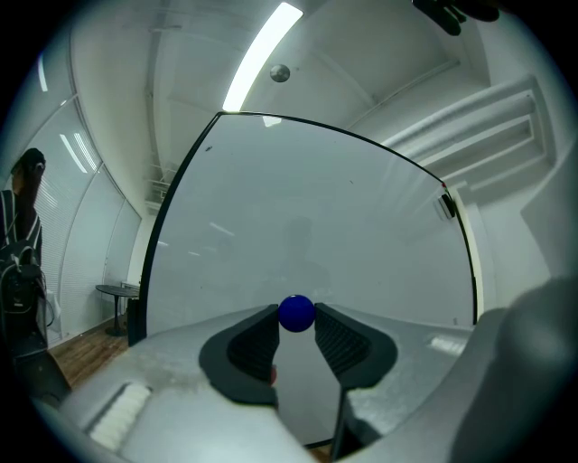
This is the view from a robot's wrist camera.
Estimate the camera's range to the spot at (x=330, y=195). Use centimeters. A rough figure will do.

29 centimeters

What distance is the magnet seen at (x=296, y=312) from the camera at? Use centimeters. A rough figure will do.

9 centimeters

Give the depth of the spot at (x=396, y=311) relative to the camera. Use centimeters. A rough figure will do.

23 centimeters

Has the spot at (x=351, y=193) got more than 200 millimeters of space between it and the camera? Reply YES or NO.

YES

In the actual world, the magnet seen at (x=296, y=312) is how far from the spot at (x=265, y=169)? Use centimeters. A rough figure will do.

28 centimeters

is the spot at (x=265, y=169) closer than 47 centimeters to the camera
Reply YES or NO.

YES

